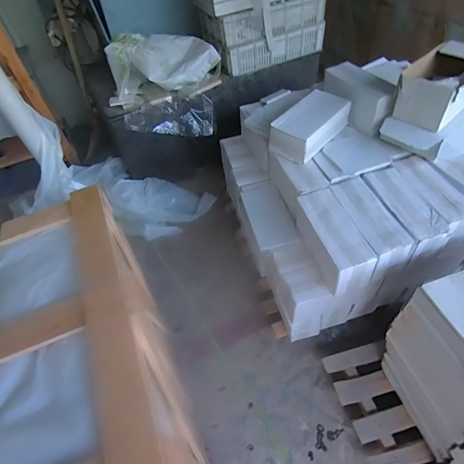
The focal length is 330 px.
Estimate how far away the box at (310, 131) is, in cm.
128.7
